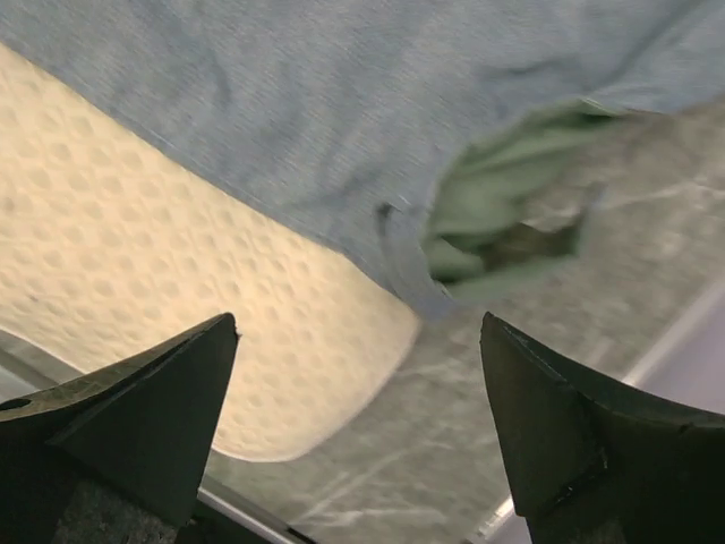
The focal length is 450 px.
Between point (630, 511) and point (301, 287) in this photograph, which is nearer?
point (630, 511)

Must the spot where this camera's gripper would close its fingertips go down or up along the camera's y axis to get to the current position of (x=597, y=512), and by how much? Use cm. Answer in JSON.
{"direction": "down", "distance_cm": 2.1}

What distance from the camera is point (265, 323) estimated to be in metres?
0.257

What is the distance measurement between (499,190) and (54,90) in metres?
0.239

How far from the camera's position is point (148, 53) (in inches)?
8.57

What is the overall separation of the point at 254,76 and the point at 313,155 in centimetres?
5.0

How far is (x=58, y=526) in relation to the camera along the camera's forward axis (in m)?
0.070

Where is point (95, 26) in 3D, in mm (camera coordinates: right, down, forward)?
(-132, -116, 210)

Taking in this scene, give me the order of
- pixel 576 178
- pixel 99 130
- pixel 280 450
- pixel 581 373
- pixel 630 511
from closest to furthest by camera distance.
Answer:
pixel 630 511 → pixel 581 373 → pixel 99 130 → pixel 280 450 → pixel 576 178

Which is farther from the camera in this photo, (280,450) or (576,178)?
(576,178)

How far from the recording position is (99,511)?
77 millimetres

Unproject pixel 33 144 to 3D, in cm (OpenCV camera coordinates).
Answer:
(-16.1, -6.0, 21.0)

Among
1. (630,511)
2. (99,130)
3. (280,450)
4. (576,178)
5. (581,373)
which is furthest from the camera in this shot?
(576,178)

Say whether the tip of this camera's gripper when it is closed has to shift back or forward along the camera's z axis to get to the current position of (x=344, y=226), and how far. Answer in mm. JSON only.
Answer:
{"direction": "forward", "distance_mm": 105}

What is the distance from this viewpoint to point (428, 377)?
0.376 m

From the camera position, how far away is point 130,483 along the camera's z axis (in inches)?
3.39

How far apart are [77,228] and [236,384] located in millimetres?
119

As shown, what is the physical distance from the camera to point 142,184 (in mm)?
225

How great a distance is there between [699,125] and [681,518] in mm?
418

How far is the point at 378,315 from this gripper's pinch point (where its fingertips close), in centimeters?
12.5

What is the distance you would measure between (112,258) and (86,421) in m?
0.186

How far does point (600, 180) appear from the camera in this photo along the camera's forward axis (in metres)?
0.362

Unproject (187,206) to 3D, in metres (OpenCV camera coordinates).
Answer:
(-0.097, -0.033, 0.234)

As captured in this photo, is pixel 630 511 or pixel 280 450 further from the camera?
pixel 280 450

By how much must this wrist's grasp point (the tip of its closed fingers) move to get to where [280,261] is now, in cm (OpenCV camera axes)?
(-4.6, -2.3, 10.3)

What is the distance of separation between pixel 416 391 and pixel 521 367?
28.0cm

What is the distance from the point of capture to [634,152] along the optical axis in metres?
0.362
